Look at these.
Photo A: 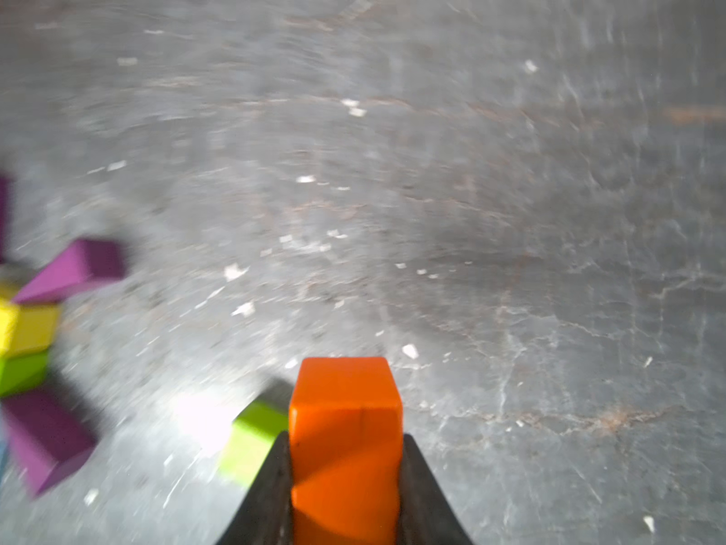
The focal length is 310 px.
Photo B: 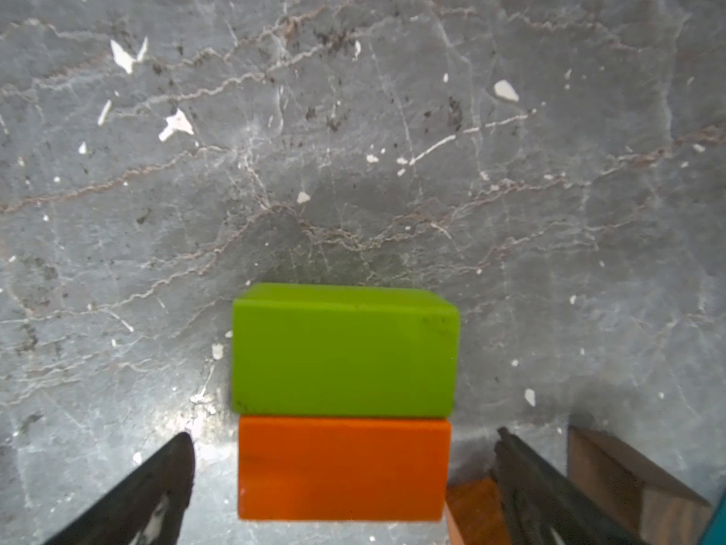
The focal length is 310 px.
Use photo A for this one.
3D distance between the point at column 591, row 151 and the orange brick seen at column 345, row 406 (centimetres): 20
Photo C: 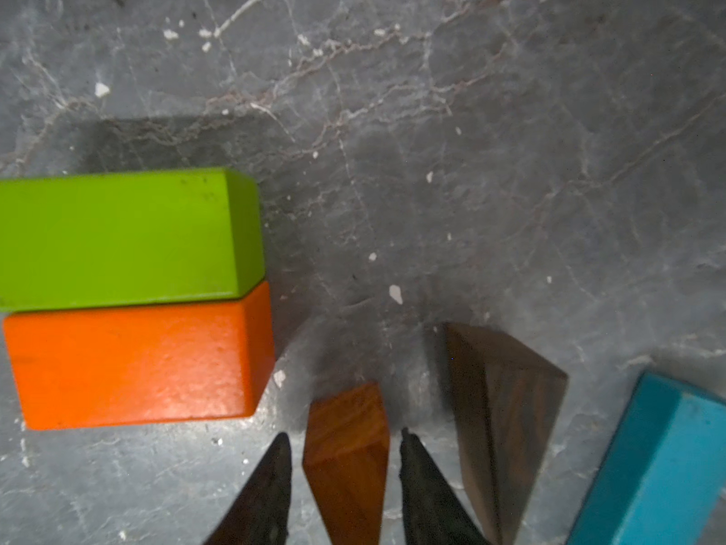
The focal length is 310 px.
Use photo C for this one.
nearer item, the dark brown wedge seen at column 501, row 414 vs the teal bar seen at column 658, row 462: dark brown wedge
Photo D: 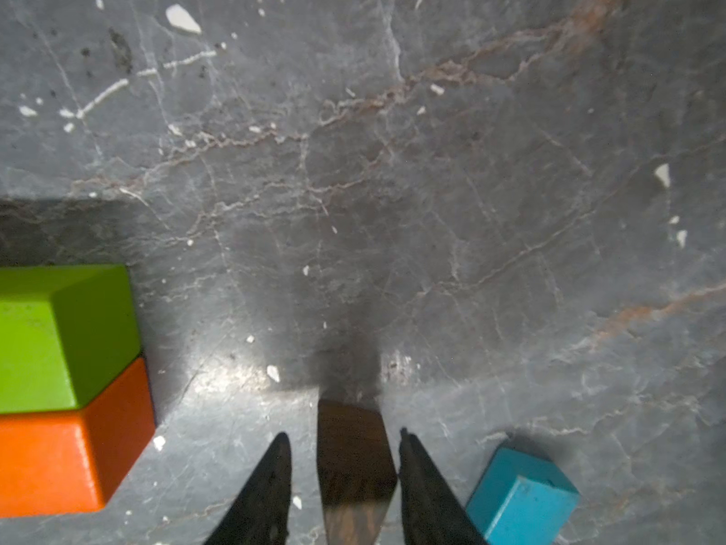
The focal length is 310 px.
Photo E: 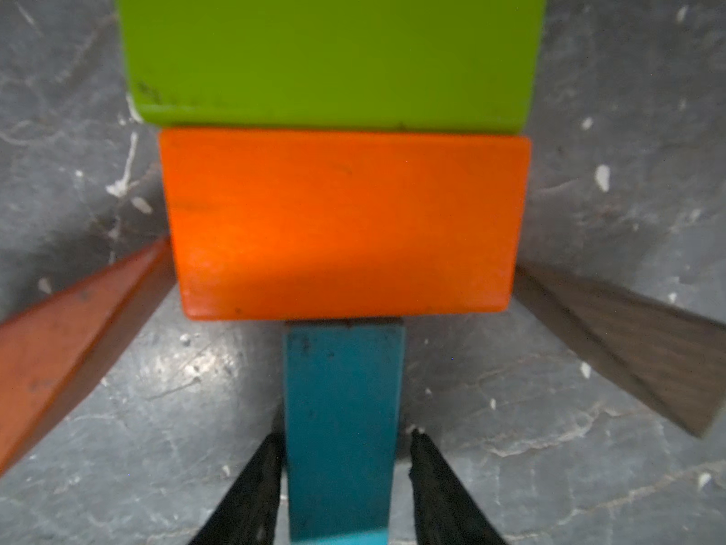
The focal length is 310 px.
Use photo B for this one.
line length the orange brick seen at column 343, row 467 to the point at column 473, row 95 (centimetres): 12
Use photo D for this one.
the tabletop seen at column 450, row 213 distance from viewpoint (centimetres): 11
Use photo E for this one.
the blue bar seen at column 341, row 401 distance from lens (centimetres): 7
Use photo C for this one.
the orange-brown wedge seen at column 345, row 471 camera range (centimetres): 8
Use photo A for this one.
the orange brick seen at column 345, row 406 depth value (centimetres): 8
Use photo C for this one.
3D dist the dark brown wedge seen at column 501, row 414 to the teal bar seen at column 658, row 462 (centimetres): 7
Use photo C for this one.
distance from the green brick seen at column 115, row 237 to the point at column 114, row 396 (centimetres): 4
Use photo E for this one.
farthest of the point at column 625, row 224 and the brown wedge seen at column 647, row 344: point at column 625, row 224
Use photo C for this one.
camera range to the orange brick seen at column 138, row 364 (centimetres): 7
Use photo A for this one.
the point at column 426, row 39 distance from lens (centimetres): 20
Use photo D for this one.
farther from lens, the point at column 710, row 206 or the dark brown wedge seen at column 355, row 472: point at column 710, row 206
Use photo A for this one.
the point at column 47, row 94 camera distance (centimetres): 22
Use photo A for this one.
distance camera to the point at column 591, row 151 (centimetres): 19
